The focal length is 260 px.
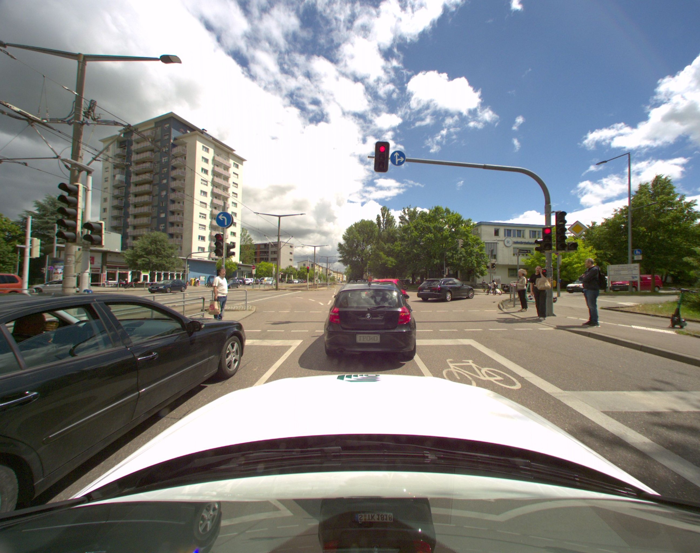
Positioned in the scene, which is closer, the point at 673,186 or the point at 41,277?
the point at 673,186

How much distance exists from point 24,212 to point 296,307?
247 feet

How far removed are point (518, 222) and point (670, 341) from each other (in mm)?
43303

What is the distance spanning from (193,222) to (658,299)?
7405 centimetres

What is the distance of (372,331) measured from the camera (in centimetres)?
435

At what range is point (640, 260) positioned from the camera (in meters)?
19.2

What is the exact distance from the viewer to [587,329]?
6.65 m

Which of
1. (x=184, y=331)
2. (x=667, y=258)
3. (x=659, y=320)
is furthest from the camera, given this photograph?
(x=667, y=258)

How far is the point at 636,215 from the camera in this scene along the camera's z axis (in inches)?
752

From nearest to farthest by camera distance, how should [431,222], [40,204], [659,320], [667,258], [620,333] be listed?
[620,333], [659,320], [667,258], [431,222], [40,204]

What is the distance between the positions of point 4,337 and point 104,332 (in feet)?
2.23

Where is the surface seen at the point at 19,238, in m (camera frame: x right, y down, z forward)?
(-66.09, -7.14, 51.66)

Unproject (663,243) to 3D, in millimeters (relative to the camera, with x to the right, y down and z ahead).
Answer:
(21151, -2149, 17953)

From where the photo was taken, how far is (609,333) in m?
6.08

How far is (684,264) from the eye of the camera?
17.5 meters

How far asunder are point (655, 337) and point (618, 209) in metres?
21.0

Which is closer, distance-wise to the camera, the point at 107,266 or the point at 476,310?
the point at 476,310

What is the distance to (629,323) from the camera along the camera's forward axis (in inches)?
326

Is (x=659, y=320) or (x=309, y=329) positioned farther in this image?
(x=659, y=320)

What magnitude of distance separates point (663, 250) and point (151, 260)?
193ft

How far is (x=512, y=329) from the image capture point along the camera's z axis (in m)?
7.28

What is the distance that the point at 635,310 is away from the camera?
1259cm

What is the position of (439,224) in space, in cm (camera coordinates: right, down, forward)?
(1344, -795, 4165)
